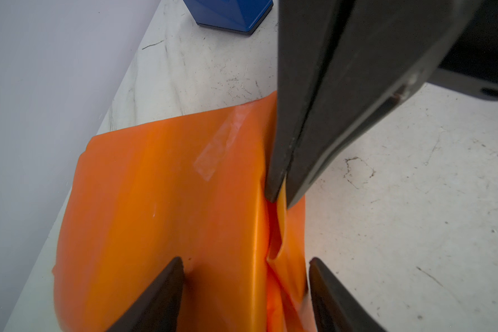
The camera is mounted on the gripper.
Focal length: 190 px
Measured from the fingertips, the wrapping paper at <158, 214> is 66 millimeters away.
